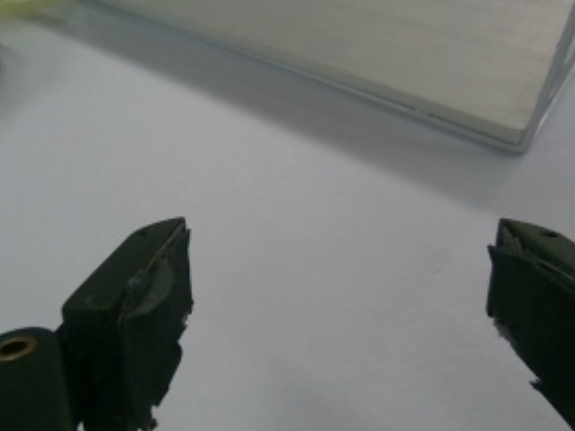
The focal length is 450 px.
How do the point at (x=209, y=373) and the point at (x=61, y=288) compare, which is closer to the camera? point at (x=209, y=373)
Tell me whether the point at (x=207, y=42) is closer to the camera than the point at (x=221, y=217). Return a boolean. False
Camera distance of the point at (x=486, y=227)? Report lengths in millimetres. 213
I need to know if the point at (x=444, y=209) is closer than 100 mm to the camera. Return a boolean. False
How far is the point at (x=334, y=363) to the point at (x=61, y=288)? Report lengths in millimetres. 139
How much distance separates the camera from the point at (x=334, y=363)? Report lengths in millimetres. 184
